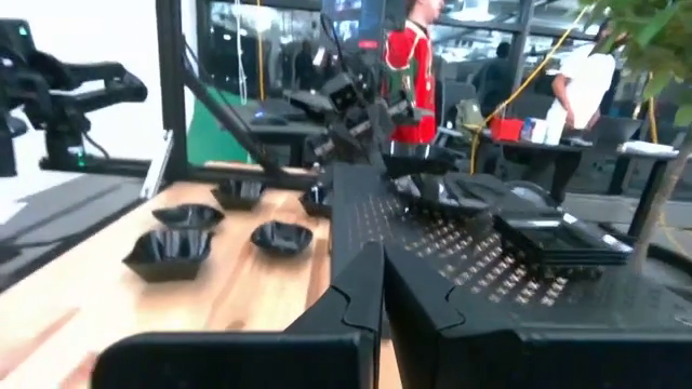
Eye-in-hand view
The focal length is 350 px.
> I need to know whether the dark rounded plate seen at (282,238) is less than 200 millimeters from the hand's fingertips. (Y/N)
N
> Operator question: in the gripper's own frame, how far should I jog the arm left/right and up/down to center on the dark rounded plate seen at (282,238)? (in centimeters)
left by 11.1 centimeters / down by 17.8 centimeters
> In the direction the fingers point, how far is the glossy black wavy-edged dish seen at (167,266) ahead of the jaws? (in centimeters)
24.5 centimeters
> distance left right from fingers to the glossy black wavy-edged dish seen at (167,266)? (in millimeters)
left by 221 millimeters
